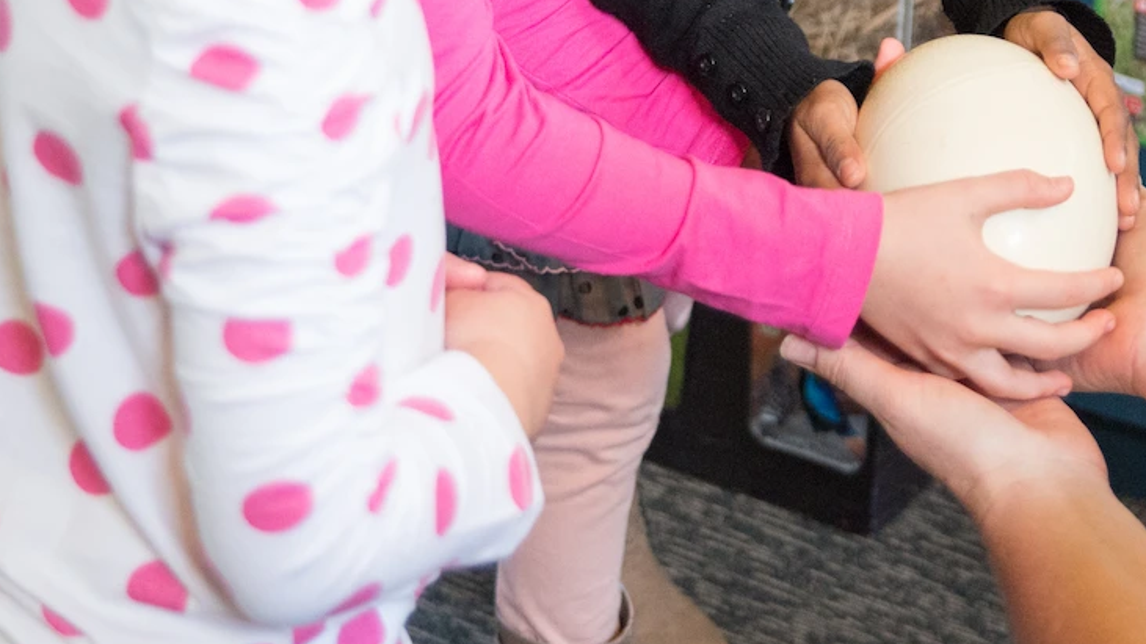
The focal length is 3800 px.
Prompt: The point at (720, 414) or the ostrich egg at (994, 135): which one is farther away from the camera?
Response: The point at (720, 414) is further.

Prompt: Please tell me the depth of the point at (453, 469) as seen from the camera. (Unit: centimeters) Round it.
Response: Around 150 cm.

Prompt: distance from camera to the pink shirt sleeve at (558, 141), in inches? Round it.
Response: Close to 71 in.

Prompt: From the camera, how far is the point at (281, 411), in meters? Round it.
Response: About 1.45 m.

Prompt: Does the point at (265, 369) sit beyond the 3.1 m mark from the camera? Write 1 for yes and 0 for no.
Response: 0

